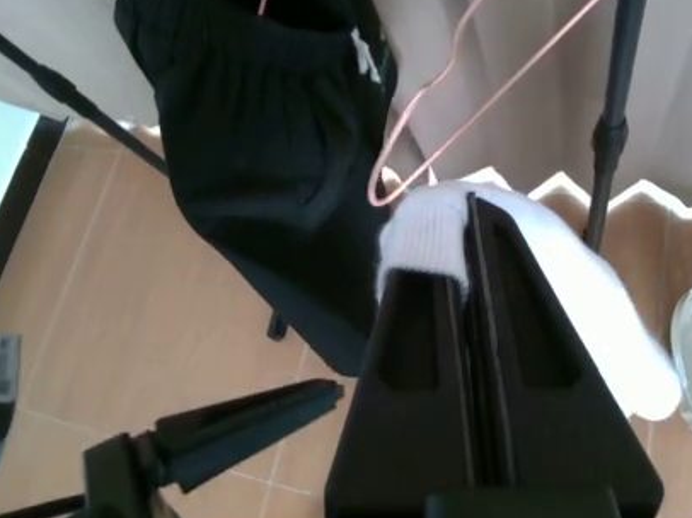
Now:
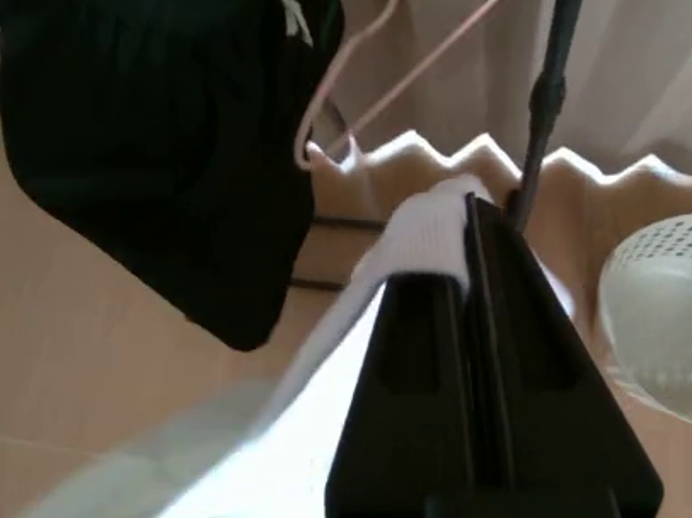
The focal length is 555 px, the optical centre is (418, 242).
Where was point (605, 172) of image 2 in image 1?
[688, 207]
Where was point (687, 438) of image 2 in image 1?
out of view
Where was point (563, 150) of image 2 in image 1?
[642, 183]
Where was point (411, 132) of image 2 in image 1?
[488, 168]
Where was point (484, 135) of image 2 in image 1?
[560, 173]
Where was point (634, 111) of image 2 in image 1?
out of view
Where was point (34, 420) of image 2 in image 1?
[131, 420]
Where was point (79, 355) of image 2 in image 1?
[173, 364]
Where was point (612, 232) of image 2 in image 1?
out of view
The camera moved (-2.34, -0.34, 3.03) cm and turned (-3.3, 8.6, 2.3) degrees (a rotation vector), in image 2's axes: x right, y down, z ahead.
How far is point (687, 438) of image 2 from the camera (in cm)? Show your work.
In image 1: out of view, so can't triangulate
Depth by eye ≈ 118.2 cm
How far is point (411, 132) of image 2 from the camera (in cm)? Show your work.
In image 1: (488, 168)
Lens distortion: small
With the camera's turn undone = (488, 168) rotated by (3.3, -8.6, -2.3) degrees = (401, 135)
Disparity in x = 401 - 411 = -10 px
Pixels from centre = 401 - 418 = -17 px
Depth = (focal length * move right - pixels from centre * move ahead) / disparity = (555 * (-2.34) - (-17) * 3.03) / (-10) = (-1298.7 - (-51.51)) / (-10) = -1247.19 / (-10) = 124.7 cm
